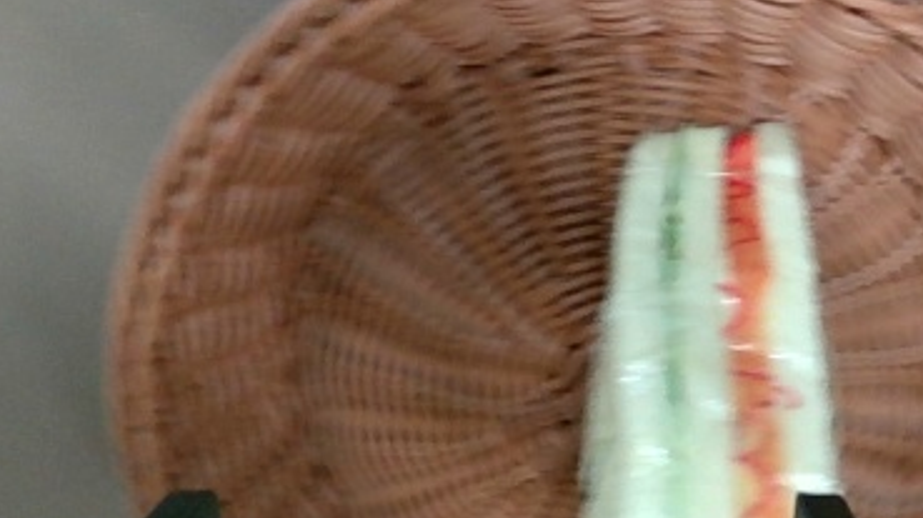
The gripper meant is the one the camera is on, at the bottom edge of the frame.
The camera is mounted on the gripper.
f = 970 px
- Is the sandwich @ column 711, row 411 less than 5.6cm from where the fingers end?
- No
